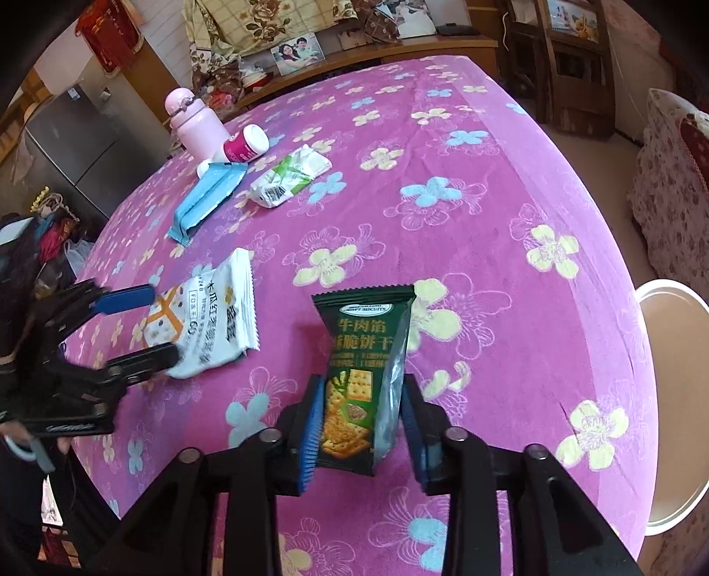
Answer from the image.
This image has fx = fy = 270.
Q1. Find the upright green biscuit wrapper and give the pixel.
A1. (x=361, y=372)

